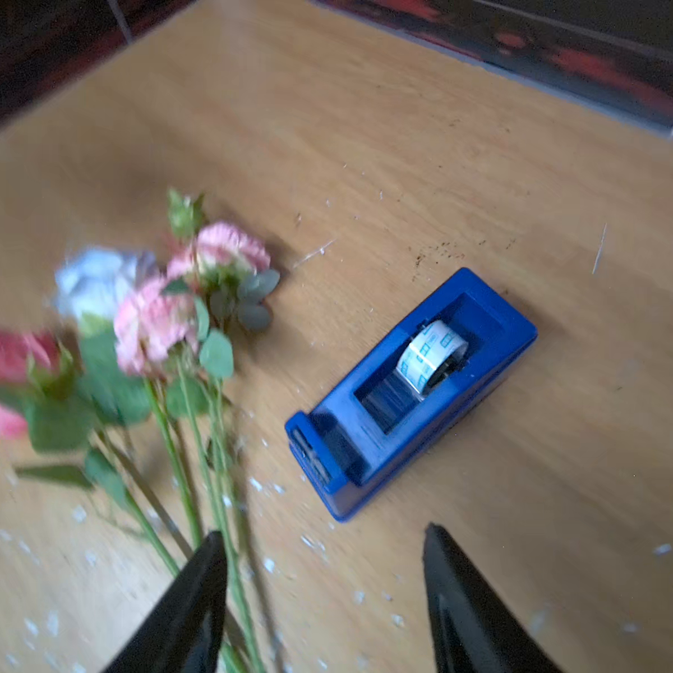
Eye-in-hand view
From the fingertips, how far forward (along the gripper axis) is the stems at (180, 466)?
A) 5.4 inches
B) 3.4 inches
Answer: A)
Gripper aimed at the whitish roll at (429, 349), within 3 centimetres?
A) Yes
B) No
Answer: B)
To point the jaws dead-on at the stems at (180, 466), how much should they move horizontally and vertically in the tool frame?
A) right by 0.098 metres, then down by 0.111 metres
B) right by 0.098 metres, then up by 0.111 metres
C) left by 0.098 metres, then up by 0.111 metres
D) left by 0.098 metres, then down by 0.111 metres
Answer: D)
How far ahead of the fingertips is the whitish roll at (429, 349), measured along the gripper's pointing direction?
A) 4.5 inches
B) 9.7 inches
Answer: A)
